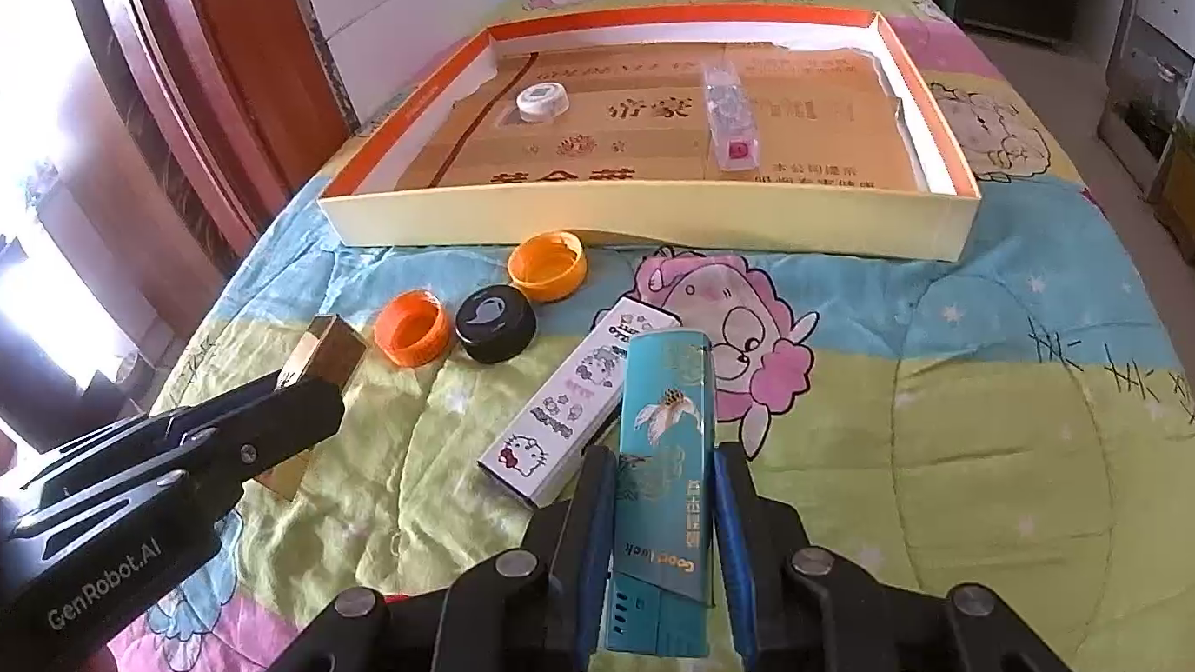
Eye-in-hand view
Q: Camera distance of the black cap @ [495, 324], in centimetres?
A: 18.5 cm
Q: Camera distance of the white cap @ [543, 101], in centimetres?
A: 28.4 cm
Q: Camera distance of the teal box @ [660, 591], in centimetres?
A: 9.9 cm
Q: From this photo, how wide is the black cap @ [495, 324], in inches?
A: 1.1 in
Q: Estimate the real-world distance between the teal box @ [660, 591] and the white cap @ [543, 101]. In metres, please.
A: 0.269 m
